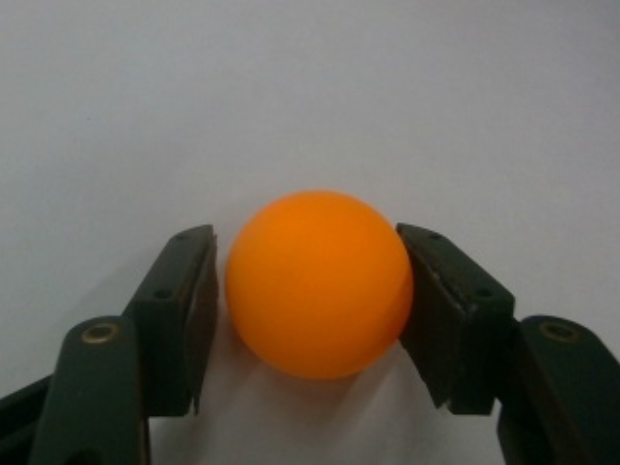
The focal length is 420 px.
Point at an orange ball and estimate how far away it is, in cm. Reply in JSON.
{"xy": [318, 268], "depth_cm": 7.1}
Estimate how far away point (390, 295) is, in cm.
7.3
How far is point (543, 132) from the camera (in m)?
0.158
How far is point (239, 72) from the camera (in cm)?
15.9
